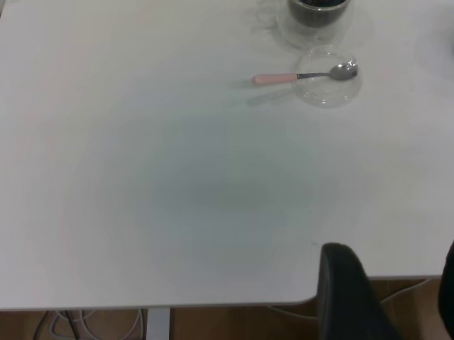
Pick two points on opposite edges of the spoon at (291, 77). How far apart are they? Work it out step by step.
Actual size ≈ 13.4 cm
Opposite edges: (254, 83), (357, 69)
Size in the image = √((357 − 254)² + (83 − 69)²) = 104 px
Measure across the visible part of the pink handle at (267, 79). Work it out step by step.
Actual size ≈ 5.7 cm
Opposite edges: (252, 80), (296, 78)
Size in the image = √((296 − 252)² + (80 − 78)²) = 44 px
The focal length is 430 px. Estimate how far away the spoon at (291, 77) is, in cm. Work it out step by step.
Depth = focal length × actual size / size in the image = 430 × 13.4 / 104 = 55.4 cm
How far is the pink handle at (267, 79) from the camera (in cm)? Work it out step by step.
Depth = focal length × actual size / size in the image = 430 × 5.7 / 44 = 55.7 cm
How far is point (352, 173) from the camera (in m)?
0.507
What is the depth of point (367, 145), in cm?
52.2
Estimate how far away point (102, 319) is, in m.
1.220
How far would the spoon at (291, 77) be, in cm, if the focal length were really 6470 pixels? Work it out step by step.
Depth = focal length × actual size / size in the image = 6470 × 13.4 / 104 = 833.6 cm
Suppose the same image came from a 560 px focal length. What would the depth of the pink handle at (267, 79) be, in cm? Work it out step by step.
Depth = focal length × actual size / size in the image = 560 × 5.7 / 44 = 72.5 cm
